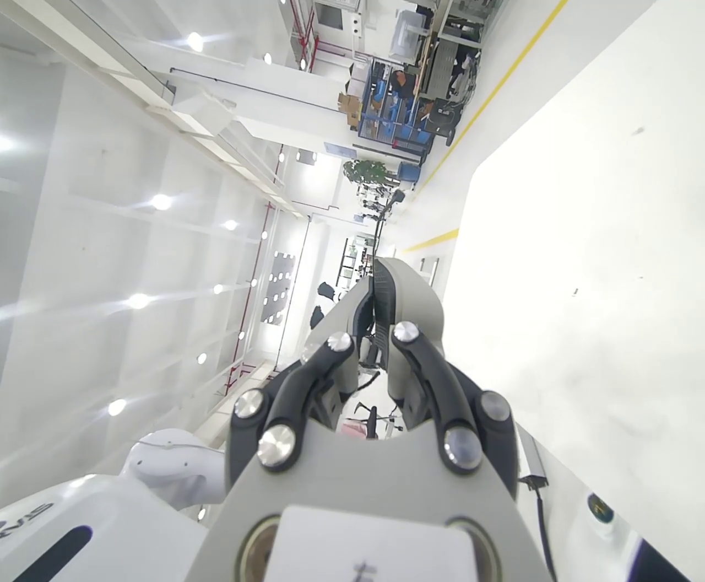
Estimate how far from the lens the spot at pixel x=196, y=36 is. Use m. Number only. 4.45
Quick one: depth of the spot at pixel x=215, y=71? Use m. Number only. 4.51
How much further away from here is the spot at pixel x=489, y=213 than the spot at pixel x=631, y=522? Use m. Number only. 0.40
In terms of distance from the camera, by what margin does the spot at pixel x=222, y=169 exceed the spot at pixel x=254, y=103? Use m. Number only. 1.33
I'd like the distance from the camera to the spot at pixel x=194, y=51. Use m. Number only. 4.47
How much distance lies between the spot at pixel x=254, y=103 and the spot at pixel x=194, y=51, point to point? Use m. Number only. 1.29
